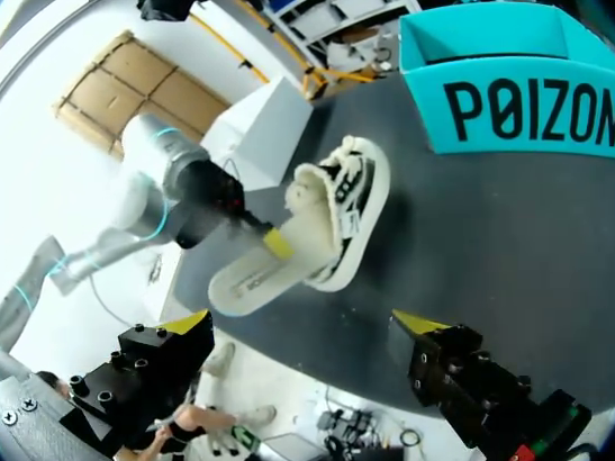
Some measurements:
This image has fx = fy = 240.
Question: Next: the spot at 361,63 or the spot at 478,244, which is closer to the camera? Reply in plain English.
Answer: The nearer one is the spot at 478,244.

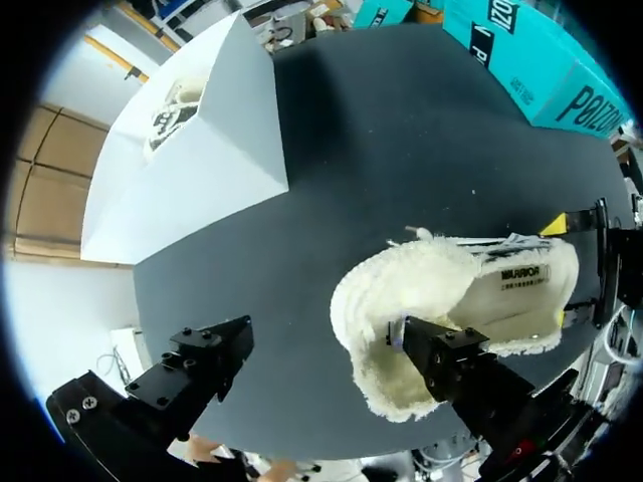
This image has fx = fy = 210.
Question: Next: the spot at 361,248 or the spot at 227,141, which is closer to the camera? Reply in plain English.
Answer: The nearer one is the spot at 227,141.

